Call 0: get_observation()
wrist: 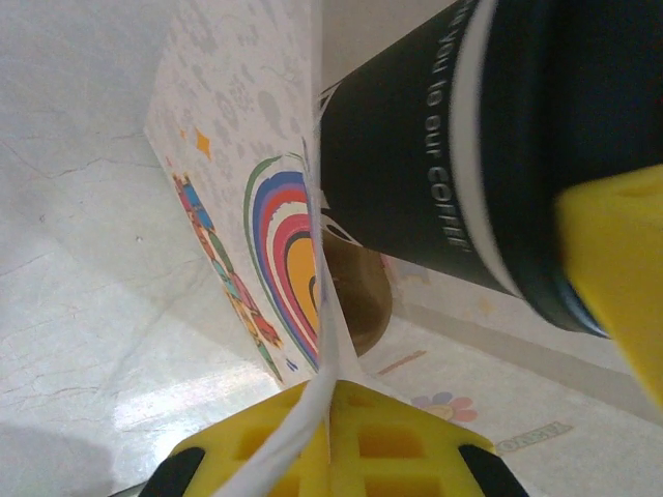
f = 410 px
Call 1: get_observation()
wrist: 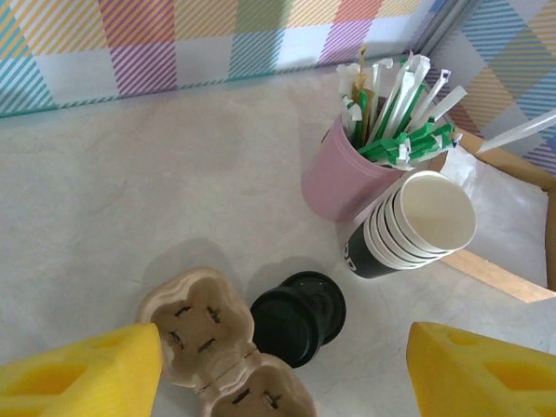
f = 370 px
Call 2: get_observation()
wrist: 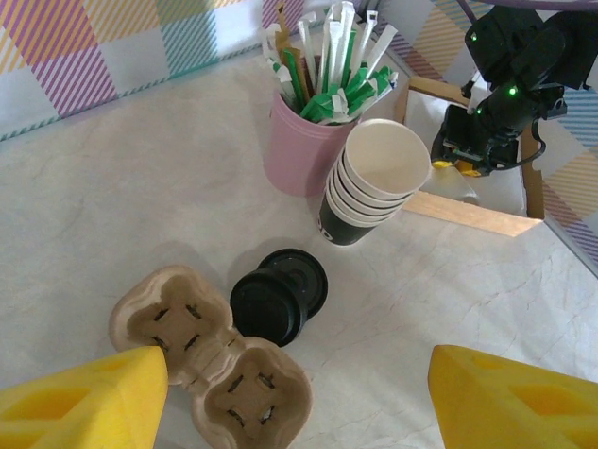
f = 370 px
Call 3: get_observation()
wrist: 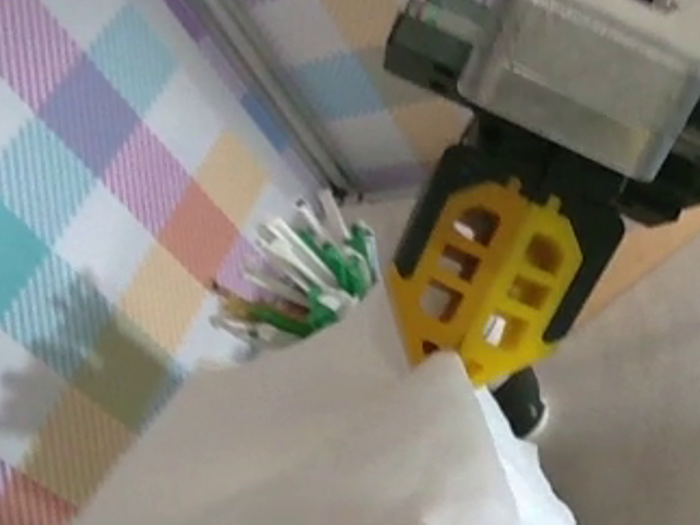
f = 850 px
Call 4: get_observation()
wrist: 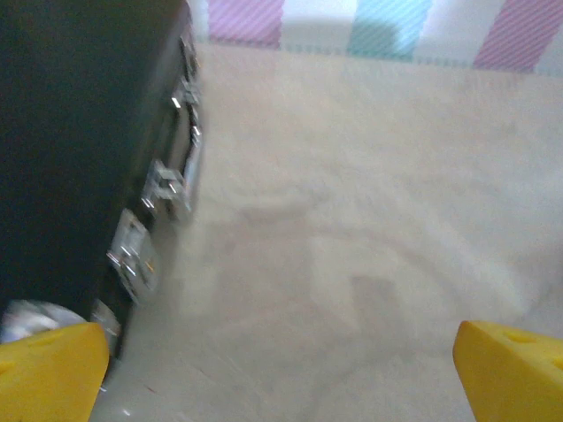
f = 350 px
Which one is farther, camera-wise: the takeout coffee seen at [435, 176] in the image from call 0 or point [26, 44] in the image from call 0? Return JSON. {"estimate": "point [26, 44] in the image from call 0"}
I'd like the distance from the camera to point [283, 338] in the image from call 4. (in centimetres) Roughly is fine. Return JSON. {"estimate_cm": 18}
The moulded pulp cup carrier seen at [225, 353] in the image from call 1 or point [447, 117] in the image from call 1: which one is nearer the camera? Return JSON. {"estimate": "moulded pulp cup carrier seen at [225, 353] in the image from call 1"}
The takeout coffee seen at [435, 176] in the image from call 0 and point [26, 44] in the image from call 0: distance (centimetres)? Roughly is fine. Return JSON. {"estimate_cm": 31}
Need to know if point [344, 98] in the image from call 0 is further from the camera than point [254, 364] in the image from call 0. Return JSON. {"estimate": false}
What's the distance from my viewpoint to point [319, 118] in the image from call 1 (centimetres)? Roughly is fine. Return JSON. {"estimate_cm": 61}
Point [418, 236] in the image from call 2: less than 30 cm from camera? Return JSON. {"estimate": false}
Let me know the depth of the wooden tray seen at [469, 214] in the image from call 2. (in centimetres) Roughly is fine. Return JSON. {"estimate_cm": 53}
